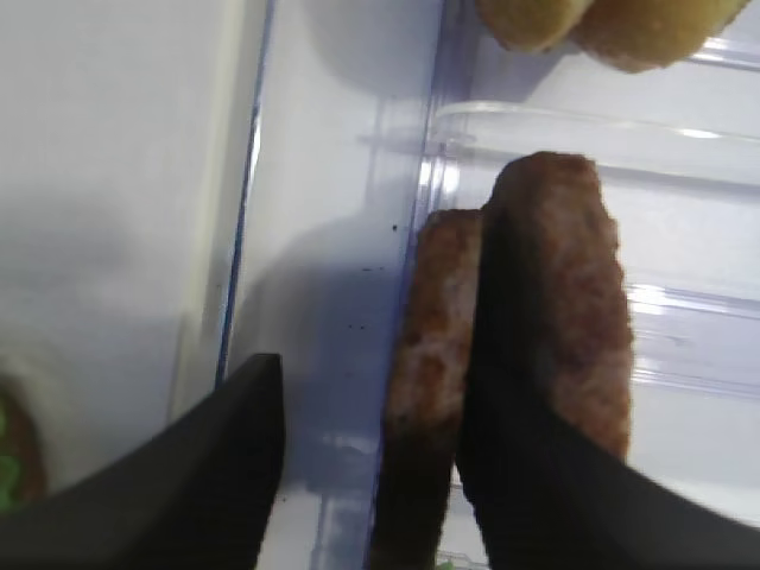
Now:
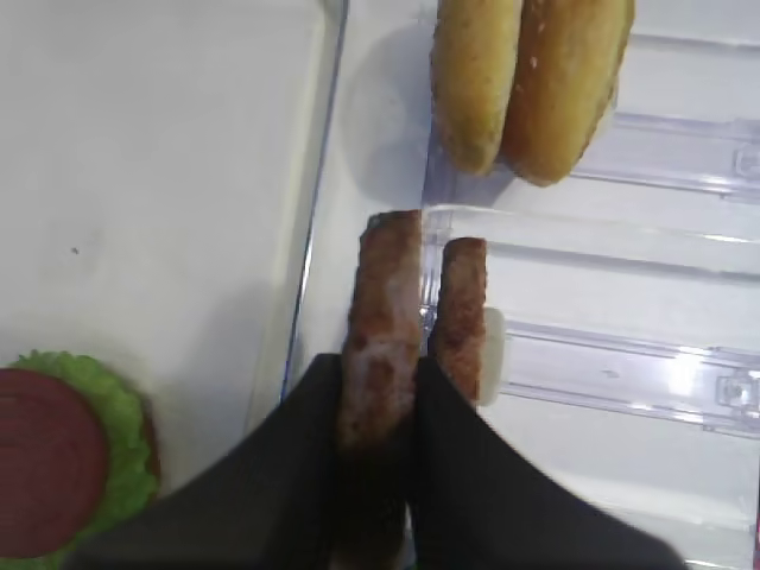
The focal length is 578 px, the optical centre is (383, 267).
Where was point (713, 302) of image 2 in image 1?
out of view
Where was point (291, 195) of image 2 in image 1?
[222, 70]
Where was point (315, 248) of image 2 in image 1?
[261, 156]
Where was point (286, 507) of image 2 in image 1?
on the gripper
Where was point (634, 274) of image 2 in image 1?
[720, 206]
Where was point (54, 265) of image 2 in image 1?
out of view
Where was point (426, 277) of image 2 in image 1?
[428, 202]
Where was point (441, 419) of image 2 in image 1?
on the gripper
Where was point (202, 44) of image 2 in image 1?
out of view
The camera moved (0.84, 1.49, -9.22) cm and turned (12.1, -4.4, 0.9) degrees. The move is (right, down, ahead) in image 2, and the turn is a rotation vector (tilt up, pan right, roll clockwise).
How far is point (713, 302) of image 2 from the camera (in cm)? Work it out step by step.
Match in image 1: out of view, so can't triangulate
Depth ≈ 27.9 cm
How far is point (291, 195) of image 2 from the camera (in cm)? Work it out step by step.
Match in image 1: (222, 70)
Lens distortion: small
Corrected for the turn = (222, 70) rotated by (-12.1, 4.4, -0.9) degrees = (273, 203)
Disparity in x = 273 − 291 = -18 px
Pixels from centre = 273 − 383 = -110 px
Depth = (focal length × move right − pixels from centre × move ahead) / disparity = (578 × 0.84 − (-110) × (-9.22)) / (-18) = (485.52 − 1014.2) / (-18) = -528.68 / (-18) = 29.4 cm
